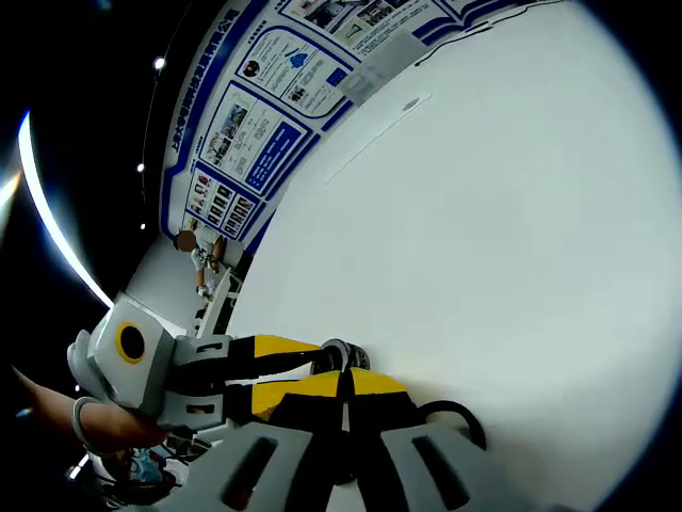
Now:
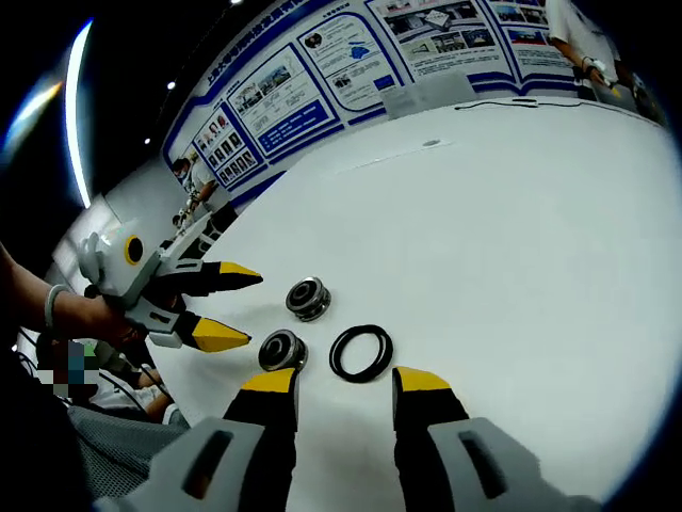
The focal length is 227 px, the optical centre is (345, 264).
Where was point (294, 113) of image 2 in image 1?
[267, 143]
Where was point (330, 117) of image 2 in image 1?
[303, 132]
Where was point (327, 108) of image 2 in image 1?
[296, 125]
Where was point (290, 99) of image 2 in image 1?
[257, 132]
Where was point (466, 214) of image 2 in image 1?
[501, 167]
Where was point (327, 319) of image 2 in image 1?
hidden
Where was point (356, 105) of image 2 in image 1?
[321, 109]
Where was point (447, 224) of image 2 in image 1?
[483, 191]
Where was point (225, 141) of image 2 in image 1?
[215, 196]
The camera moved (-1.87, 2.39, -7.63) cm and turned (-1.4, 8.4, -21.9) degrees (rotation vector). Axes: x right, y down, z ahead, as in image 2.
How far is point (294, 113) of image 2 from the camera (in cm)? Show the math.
Match in image 1: (267, 143)
Lens distortion: too large to triangulate
Depth ~ 201.4 cm
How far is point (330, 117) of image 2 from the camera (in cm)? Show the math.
Match in image 1: (303, 132)
Lens distortion: too large to triangulate
Depth ~ 197.0 cm
